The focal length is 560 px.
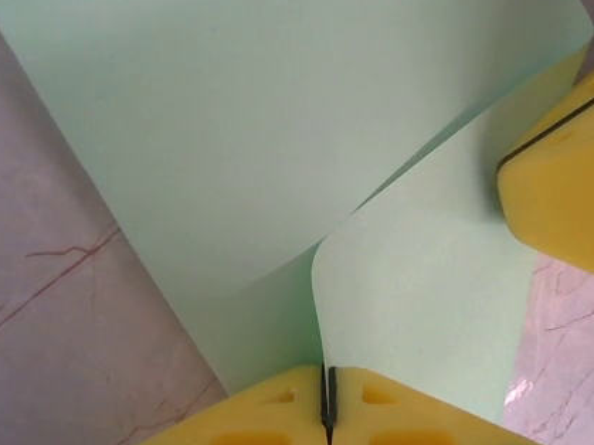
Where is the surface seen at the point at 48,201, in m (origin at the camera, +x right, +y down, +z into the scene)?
(-0.033, -0.003, 0.075)

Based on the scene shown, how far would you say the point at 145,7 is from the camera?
0.251ft

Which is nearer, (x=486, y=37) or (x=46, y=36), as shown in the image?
(x=46, y=36)

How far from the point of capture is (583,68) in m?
0.115

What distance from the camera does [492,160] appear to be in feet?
0.347

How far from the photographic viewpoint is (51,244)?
0.250 ft

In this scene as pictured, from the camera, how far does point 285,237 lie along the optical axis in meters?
0.090

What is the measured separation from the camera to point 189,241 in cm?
8.4

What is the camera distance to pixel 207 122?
8.2 centimetres

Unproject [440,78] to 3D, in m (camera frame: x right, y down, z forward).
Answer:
(0.026, -0.026, 0.099)

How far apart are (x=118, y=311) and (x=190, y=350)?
13 mm

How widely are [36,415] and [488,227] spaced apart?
8.2 cm

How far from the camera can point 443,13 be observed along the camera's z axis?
0.320 feet

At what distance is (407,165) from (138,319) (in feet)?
0.169

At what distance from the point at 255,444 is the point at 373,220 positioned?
4.1 cm

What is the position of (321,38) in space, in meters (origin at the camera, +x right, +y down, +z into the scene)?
(0.004, -0.030, 0.088)

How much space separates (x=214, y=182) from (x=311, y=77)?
23 mm

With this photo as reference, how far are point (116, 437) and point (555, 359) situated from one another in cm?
9.2

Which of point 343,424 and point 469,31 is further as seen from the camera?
point 469,31

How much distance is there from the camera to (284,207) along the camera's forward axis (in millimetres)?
89

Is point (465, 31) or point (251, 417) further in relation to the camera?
point (465, 31)
